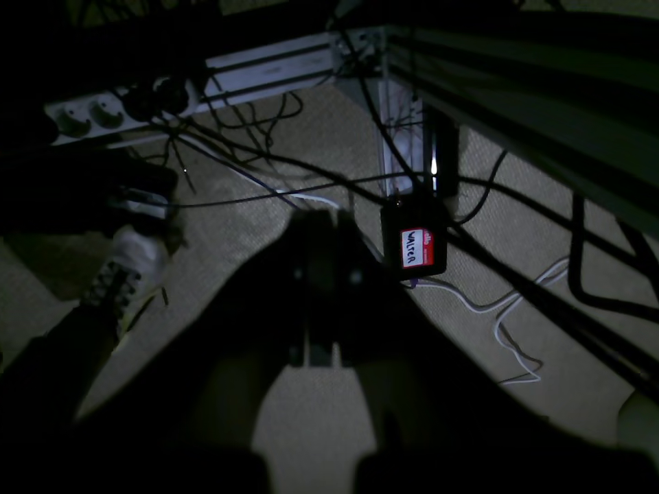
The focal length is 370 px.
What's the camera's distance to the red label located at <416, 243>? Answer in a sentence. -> The distance from the camera to the red label located at <416, 243> is 620 mm.
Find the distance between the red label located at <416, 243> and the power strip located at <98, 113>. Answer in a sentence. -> distance from the red label located at <416, 243> to the power strip located at <98, 113> is roughly 485 mm
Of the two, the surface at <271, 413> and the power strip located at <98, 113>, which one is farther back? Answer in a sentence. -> Seen from the camera, of the surface at <271, 413> and the power strip located at <98, 113> the further one is the surface at <271, 413>.
